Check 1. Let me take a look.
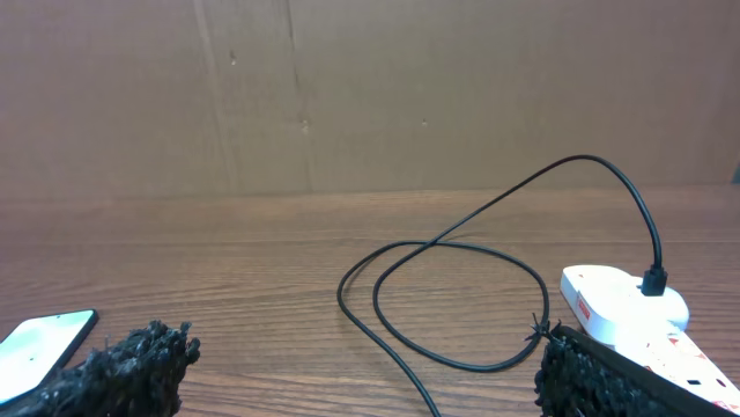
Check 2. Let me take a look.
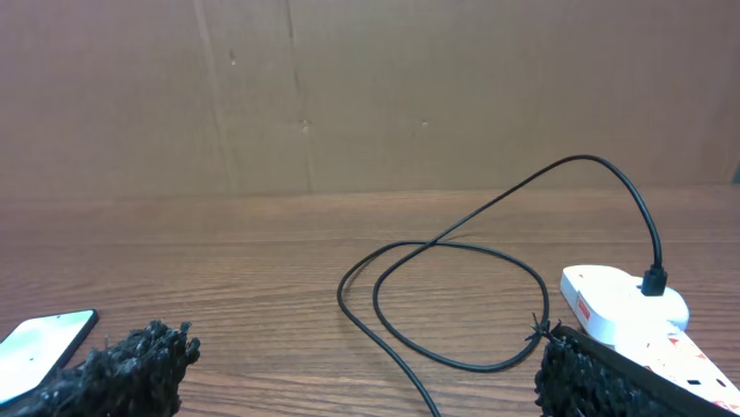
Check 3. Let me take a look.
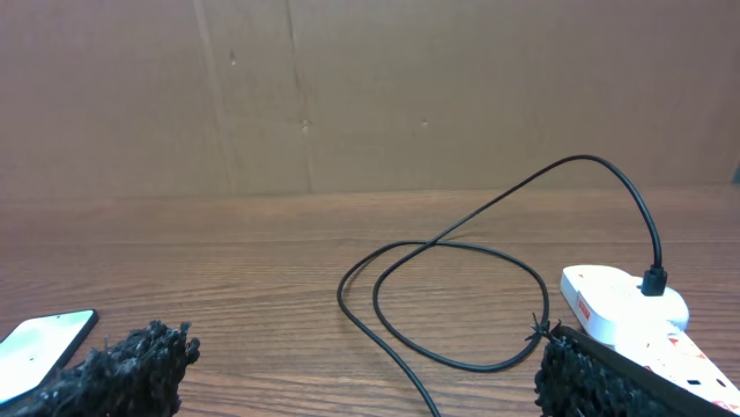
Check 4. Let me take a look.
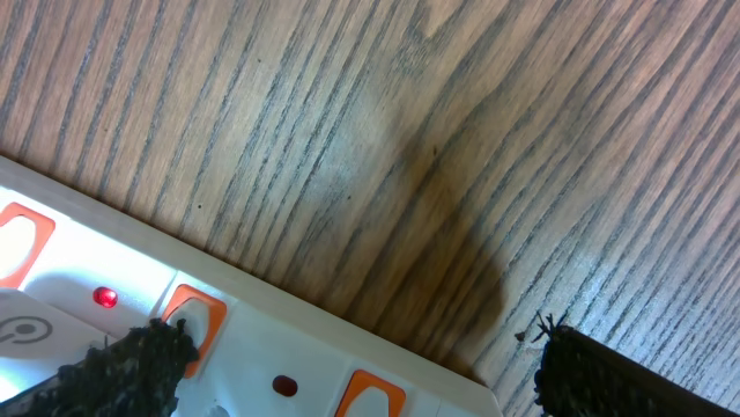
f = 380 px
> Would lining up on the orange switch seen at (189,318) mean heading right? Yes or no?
No
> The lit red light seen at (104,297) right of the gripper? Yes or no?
No
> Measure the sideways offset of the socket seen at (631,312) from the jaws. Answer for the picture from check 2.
20.0 cm right
